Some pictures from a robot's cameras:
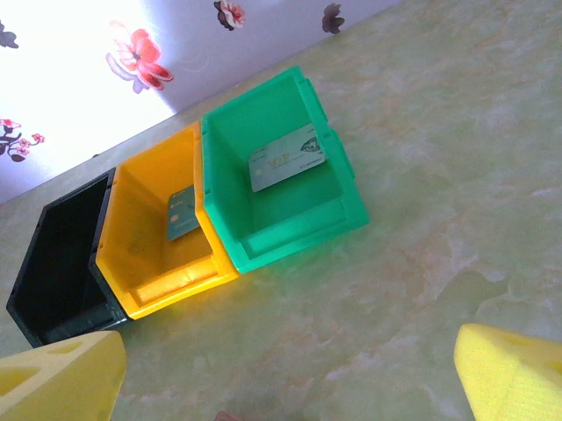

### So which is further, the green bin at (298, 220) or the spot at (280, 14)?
spot at (280, 14)

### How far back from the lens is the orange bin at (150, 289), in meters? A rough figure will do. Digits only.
0.32

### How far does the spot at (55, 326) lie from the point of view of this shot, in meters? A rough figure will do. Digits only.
0.35

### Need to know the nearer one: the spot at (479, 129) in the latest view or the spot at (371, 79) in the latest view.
spot at (479, 129) in the latest view

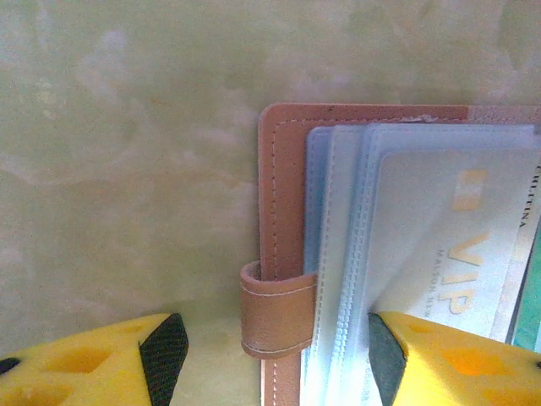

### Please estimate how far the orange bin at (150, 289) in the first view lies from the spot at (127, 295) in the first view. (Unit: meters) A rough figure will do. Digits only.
0.02

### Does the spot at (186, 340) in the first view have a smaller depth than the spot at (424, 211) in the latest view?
no

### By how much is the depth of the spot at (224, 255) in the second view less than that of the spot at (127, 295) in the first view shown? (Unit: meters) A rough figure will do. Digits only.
0.23

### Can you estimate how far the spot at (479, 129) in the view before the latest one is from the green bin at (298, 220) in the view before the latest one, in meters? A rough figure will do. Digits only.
0.19

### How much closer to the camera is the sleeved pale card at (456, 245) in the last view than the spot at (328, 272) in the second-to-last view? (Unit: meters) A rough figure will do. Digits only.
0.21

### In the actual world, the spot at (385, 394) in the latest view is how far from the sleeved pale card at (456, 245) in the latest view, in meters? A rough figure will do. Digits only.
0.04

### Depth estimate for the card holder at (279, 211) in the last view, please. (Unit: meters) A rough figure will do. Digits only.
0.09

